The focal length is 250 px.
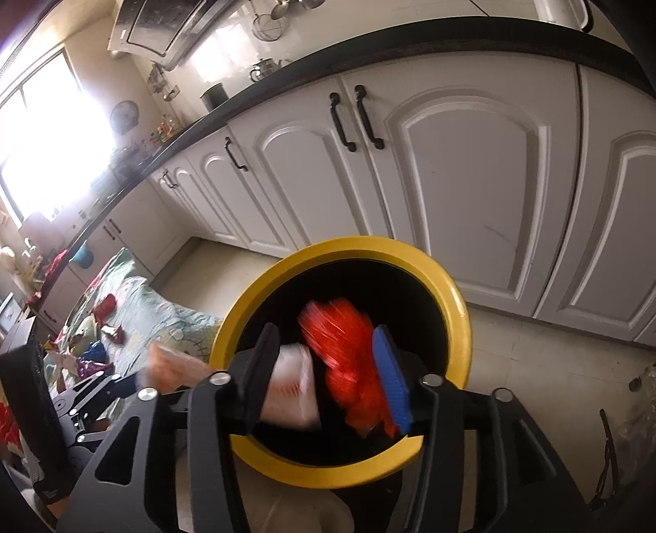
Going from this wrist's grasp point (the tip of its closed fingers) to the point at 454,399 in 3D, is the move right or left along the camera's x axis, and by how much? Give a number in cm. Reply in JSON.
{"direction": "right", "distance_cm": 4.1}

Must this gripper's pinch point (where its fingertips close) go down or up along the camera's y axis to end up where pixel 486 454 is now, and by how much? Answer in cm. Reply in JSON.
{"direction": "down", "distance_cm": 2.3}

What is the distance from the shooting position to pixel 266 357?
9.8 centimetres

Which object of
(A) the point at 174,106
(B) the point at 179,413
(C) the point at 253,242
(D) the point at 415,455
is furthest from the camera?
(A) the point at 174,106

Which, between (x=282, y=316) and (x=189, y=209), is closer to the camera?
(x=282, y=316)

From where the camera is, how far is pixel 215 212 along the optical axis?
1.105 m

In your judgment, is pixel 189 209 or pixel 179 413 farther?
pixel 189 209

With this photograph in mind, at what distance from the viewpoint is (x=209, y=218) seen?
4.002 ft

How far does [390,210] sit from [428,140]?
201 mm

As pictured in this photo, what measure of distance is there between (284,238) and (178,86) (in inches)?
63.26

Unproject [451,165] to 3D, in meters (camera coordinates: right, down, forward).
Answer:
(0.215, -0.178, 0.365)

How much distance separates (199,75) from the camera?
1.100 meters

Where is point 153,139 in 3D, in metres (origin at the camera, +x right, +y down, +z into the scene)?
(-1.467, -1.111, 1.563)

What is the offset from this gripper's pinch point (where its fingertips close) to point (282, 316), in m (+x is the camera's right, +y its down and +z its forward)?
(-0.060, 0.028, 0.204)

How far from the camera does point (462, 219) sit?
1.429 ft

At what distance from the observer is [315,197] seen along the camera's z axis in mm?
643

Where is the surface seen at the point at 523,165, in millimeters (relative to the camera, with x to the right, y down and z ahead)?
(310, -163, 277)

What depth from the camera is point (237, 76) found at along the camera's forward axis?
3.363 ft

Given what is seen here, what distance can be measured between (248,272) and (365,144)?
0.974 metres

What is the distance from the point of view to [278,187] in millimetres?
696

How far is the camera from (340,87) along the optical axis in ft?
1.177

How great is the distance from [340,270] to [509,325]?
585 millimetres

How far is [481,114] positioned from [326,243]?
1.004 feet

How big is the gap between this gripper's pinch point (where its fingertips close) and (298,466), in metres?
0.122

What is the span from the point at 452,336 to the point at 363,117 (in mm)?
366

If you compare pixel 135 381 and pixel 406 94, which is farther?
pixel 406 94

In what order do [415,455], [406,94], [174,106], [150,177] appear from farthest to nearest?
[174,106]
[150,177]
[406,94]
[415,455]
